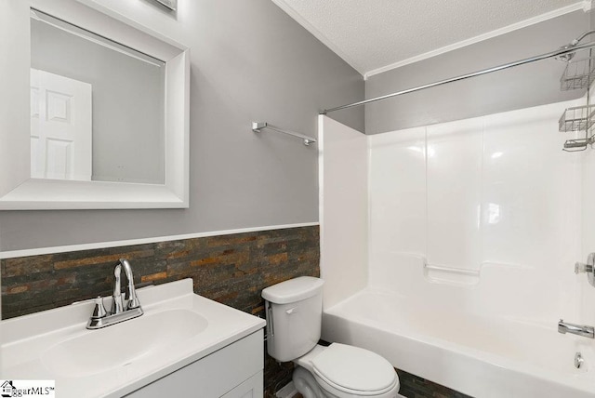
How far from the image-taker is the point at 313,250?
2.08 m

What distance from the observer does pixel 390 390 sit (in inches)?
52.9

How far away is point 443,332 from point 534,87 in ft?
6.29

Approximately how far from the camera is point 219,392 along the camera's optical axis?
34.5 inches

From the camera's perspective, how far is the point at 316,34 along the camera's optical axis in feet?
7.00

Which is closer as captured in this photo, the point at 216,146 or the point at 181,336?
the point at 181,336

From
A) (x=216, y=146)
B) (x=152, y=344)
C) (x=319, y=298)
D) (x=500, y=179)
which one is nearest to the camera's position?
(x=152, y=344)

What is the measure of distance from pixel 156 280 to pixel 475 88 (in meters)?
2.57

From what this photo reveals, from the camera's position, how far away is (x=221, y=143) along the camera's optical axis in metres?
1.46

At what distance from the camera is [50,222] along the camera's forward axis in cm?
92

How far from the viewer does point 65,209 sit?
94 cm

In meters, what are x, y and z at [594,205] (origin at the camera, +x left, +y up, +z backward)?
(-1.66, -0.03, -1.58)

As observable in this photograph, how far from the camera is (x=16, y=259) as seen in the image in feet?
2.81

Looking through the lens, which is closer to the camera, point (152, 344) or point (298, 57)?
point (152, 344)

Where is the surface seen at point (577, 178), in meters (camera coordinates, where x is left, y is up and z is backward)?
(-1.83, 0.14, -1.84)

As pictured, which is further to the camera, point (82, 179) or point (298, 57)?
point (298, 57)

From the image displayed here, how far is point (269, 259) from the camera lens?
171 cm

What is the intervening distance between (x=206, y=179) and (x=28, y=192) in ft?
2.12

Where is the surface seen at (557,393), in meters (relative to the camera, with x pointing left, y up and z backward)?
(-1.20, -0.90, -1.30)

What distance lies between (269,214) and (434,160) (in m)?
1.55

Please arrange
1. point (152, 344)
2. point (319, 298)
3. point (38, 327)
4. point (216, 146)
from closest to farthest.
point (38, 327) < point (152, 344) < point (216, 146) < point (319, 298)

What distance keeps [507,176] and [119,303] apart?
2479 mm

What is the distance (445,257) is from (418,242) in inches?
9.2
